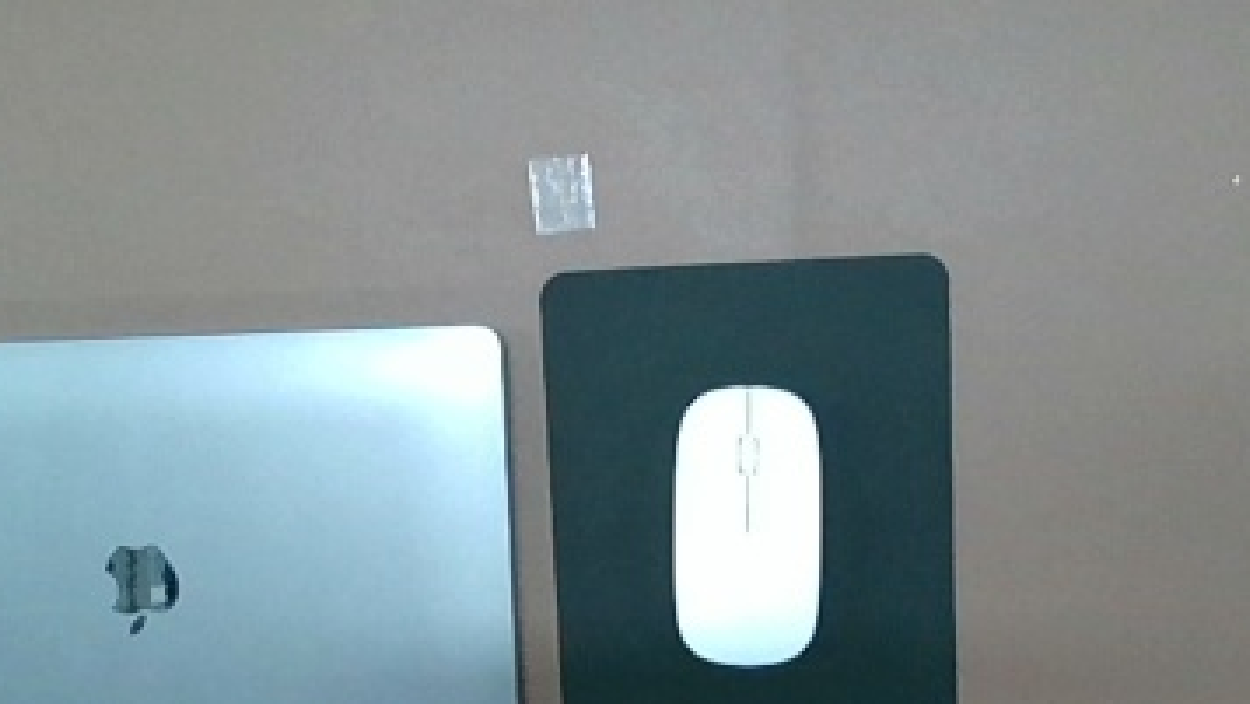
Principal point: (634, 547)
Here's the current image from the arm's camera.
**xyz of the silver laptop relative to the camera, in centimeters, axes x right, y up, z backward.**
-20.6, -1.6, -56.2

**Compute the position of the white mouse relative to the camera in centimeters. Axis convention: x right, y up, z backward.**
4.7, 2.1, -55.2

